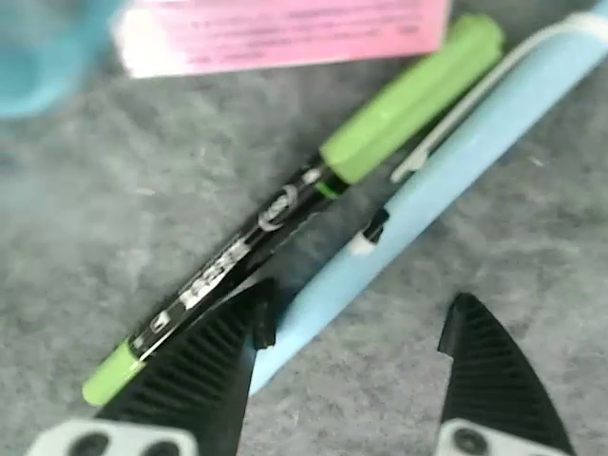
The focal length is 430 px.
How far is point (x=231, y=229) from where the picture was taken? (Unit: centimetres) Leave out the unit. 11.5
Is the light blue pen at pixel (x=456, y=161) more in the foreground than point (x=82, y=360)? Reply YES or NO. YES
Where along the depth axis is point (x=275, y=106), counting from the camera? (Unit: centimetres) Leave out the unit. 10.2
From this vantage point, how far off is point (x=479, y=231)? (Unit: centimetres) Leave out the unit. 11.4
